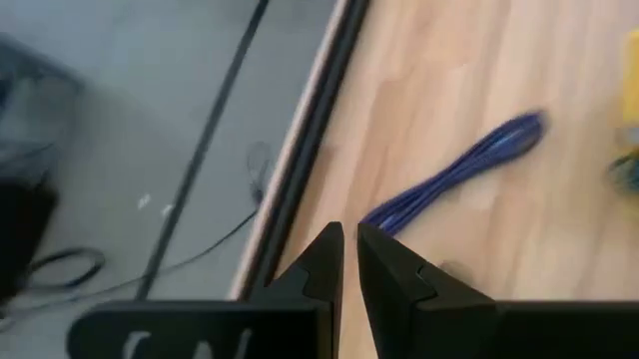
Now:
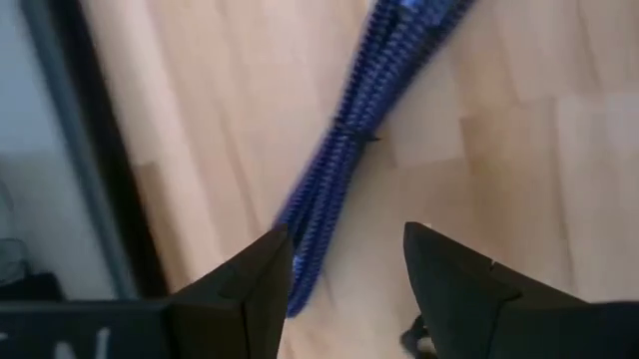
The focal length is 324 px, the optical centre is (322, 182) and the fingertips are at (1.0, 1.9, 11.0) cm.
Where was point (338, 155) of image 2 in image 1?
[436, 186]
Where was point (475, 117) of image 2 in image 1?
[502, 197]
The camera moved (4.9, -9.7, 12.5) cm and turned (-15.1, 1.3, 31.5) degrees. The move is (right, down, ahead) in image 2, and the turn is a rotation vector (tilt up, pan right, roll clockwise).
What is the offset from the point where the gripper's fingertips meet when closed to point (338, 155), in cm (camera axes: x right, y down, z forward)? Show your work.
Same point in image 1: (436, 186)
Lens distortion: small
With the camera's turn undone = (436, 186) rotated by (15.1, -1.3, -31.5) degrees = (395, 41)
Disparity in y = 41 - 155 = -114 px
Pixels from centre = 41 - 182 = -141 px
Depth = (focal length · move down - pixels from centre · move ahead) / disparity = (324 · (-9.7) - (-141) · 12.5) / (-114) = (-3142.8 - (-1762.5)) / (-114) = -1380.3 / (-114) = 12.1 cm
Right of the camera = (x - centre x) · depth / focal length = (338 - 322) · 12.1 / 324 = 0.6 cm
Down from the camera = (y - centre y) · depth / focal length = (155 - 182) · 12.1 / 324 = -1.0 cm
Offset = (right, down, depth) - fingertips = (0.6, -1.0, 12.1) - (1.0, 1.9, 11.0) = (-0.4, -2.9, 1.1) cm
Between the fingers? no
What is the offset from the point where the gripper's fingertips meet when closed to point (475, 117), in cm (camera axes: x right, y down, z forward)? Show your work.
Same point in image 1: (502, 197)
Lens distortion: small
With the camera's turn undone = (502, 197) rotated by (15.1, -1.3, -31.5) degrees = (460, 14)
Disparity in y = 14 - 117 = -103 px
Pixels from centre = 14 - 182 = -168 px
Depth = (focal length · move down - pixels from centre · move ahead) / disparity = (324 · (-9.7) - (-168) · 12.5) / (-103) = (-3142.8 - (-2100)) / (-103) = -1042.8 / (-103) = 10.1 cm
Right of the camera = (x - centre x) · depth / focal length = (475 - 322) · 10.1 / 324 = 4.8 cm
Down from the camera = (y - centre y) · depth / focal length = (117 - 182) · 10.1 / 324 = -2.0 cm
Offset = (right, down, depth) - fingertips = (4.8, -2.0, 10.1) - (1.0, 1.9, 11.0) = (3.8, -3.9, -0.9) cm
Between the fingers? no
